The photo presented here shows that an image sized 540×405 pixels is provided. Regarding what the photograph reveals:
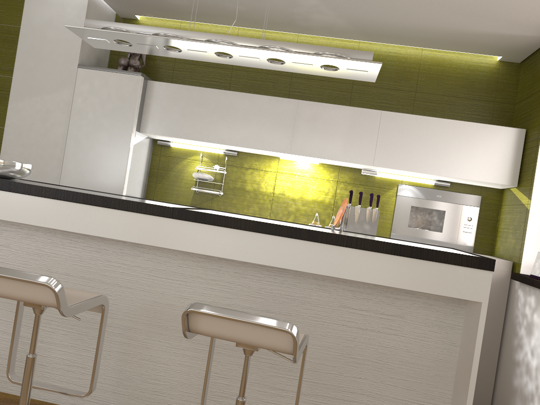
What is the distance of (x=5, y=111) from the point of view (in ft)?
12.4

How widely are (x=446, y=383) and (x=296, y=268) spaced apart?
933mm

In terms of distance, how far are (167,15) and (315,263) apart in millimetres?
2809

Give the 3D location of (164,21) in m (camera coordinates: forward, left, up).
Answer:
(4.14, 0.93, 1.60)

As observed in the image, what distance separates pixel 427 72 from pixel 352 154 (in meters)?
1.01

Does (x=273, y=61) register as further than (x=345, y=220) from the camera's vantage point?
No

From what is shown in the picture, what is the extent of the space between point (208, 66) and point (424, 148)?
1.95 meters

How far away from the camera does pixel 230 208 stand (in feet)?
13.2

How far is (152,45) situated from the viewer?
2.57 meters

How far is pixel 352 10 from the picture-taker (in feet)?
10.9

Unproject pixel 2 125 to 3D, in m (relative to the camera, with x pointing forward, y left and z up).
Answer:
(3.78, 2.16, 0.62)

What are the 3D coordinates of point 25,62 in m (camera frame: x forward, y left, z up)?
(3.77, 1.98, 1.13)

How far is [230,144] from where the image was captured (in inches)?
146

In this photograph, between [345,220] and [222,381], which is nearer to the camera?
[222,381]

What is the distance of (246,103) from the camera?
3696 millimetres

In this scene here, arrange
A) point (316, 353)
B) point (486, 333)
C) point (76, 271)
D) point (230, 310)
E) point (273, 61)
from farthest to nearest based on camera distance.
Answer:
point (486, 333) → point (273, 61) → point (76, 271) → point (316, 353) → point (230, 310)

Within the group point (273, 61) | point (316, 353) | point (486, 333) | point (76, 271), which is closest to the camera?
point (316, 353)

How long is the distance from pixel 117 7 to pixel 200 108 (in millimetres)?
1171

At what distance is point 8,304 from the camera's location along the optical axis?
8.27 ft

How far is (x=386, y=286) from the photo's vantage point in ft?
7.53

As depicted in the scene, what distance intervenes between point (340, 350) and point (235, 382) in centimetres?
56

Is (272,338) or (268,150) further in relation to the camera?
(268,150)

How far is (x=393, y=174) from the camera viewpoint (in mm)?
3883
